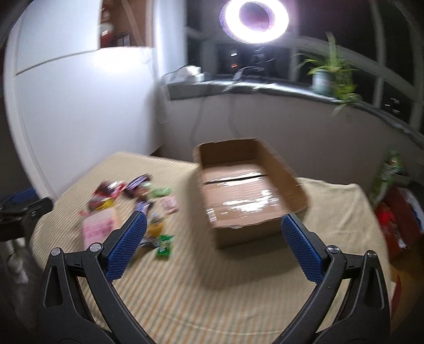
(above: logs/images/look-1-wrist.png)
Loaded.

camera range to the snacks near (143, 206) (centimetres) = 29.6
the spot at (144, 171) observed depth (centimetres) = 42.1
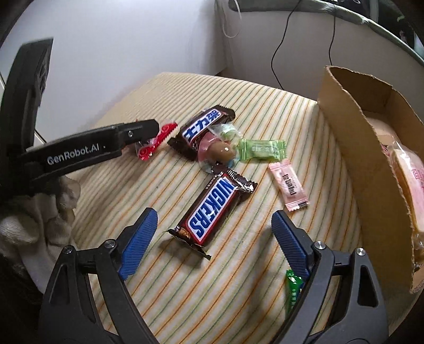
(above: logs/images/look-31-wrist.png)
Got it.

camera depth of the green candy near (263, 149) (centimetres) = 15.3
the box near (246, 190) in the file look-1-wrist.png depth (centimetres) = 34.8
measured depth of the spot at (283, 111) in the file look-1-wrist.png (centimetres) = 57.1
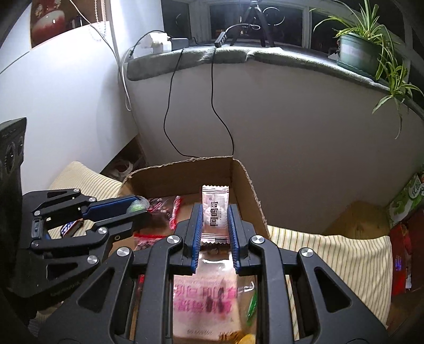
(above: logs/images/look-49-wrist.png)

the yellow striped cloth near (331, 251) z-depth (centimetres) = 16.3
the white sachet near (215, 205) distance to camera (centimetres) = 12.9
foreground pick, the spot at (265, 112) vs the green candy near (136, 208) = green candy near (136, 208)
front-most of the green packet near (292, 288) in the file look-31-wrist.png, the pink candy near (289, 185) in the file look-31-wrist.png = green packet
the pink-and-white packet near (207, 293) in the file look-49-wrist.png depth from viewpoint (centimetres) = 12.3
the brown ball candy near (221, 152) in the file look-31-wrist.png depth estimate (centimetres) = 15.0
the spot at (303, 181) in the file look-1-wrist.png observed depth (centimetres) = 36.3
